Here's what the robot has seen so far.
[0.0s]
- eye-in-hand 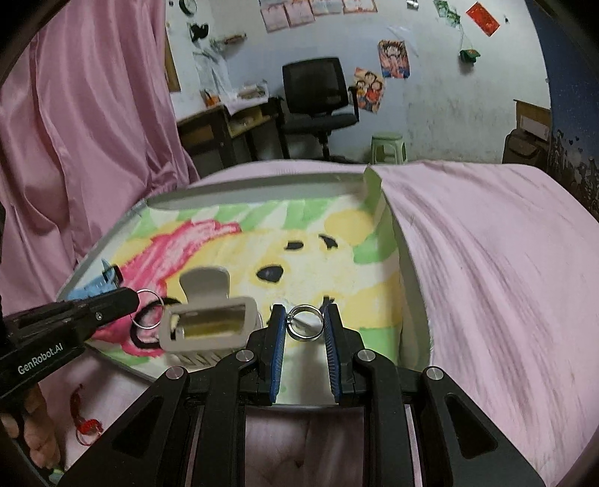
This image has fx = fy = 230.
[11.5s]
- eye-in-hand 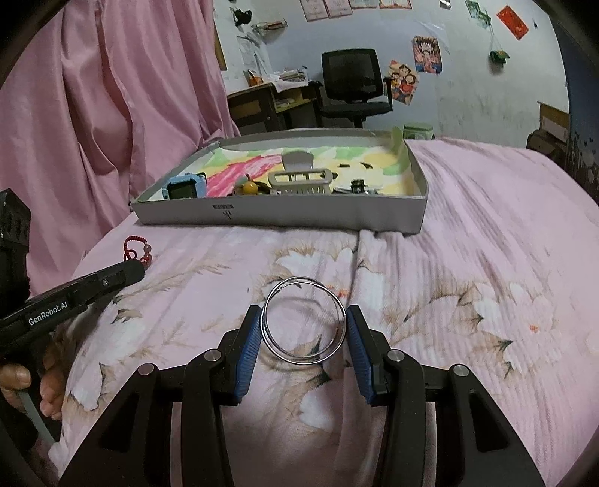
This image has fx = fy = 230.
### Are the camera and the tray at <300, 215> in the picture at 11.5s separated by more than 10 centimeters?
yep

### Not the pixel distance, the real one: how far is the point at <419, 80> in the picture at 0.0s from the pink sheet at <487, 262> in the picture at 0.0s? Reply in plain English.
approx 205.1 centimeters

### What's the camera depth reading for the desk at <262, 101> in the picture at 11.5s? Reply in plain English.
The desk at <262, 101> in the picture at 11.5s sits about 86.9 centimeters away.

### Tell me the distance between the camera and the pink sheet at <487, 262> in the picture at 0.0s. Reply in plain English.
That's 15.7 centimeters.

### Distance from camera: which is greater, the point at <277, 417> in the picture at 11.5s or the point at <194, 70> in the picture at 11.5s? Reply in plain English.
I think the point at <194, 70> in the picture at 11.5s.

